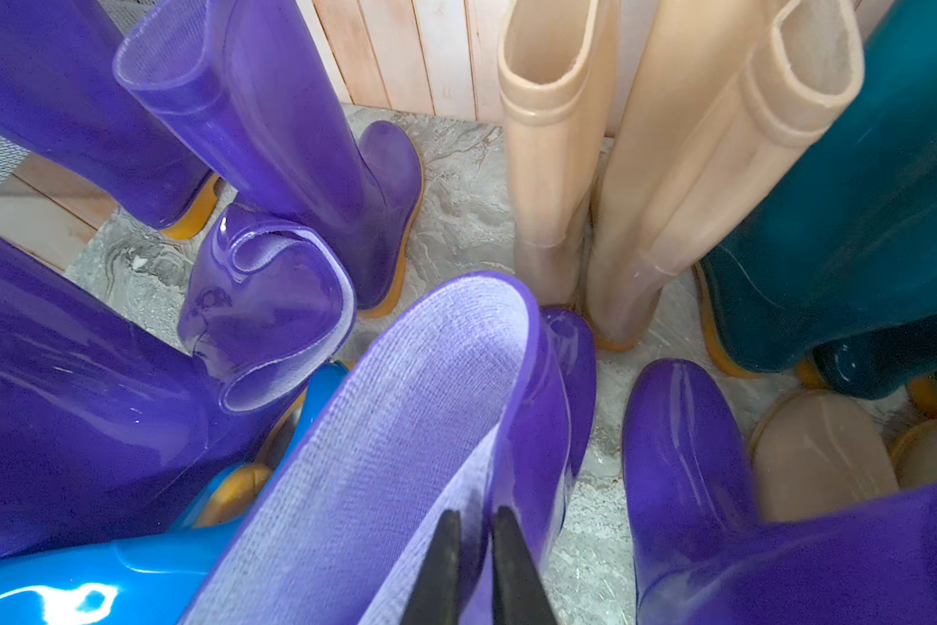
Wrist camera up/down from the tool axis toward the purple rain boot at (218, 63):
Up.
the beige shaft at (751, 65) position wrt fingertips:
Right 9.8 cm, up 9.7 cm and forward 10.4 cm.
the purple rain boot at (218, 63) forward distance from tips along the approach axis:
15.3 cm.
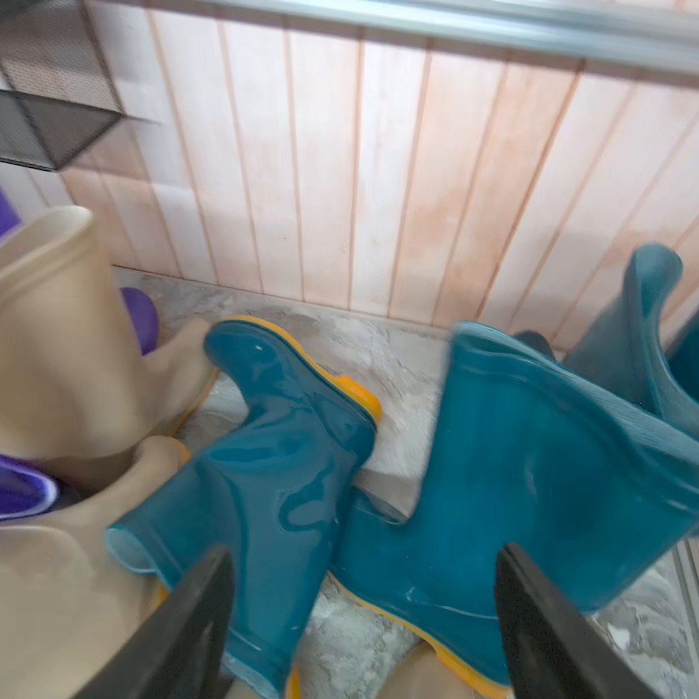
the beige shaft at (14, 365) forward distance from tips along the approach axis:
17.8 cm.
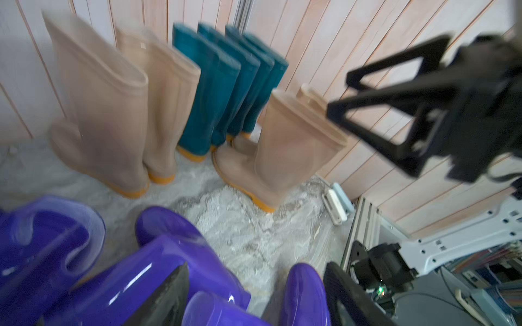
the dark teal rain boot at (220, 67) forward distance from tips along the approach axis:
33.1 cm.
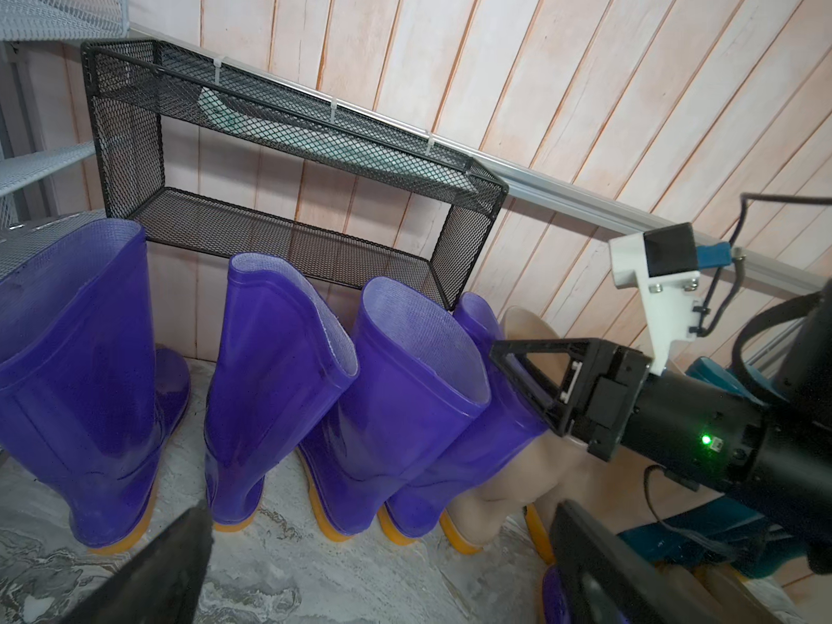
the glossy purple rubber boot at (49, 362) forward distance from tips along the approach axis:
10.0 cm.
